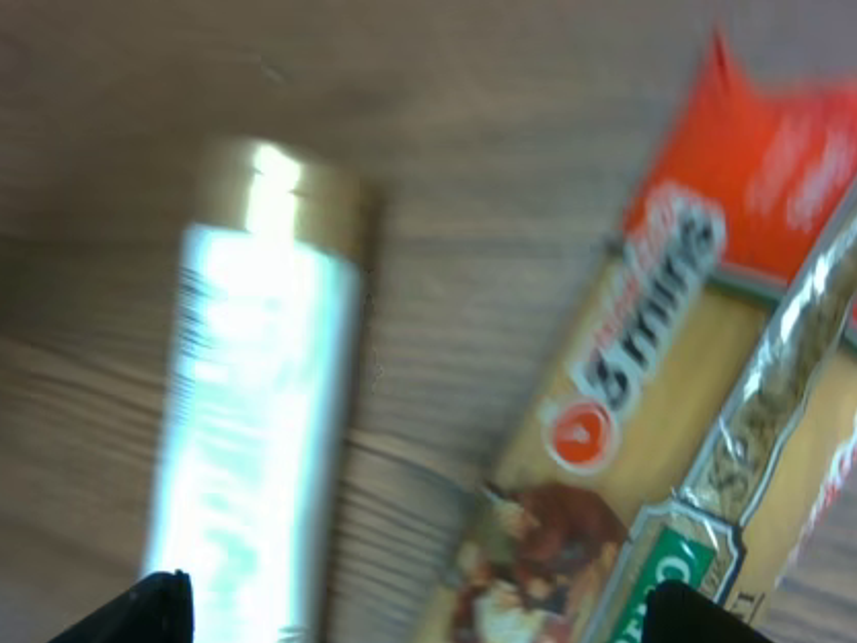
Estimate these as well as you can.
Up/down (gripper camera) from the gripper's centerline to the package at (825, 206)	Up
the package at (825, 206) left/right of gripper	Right
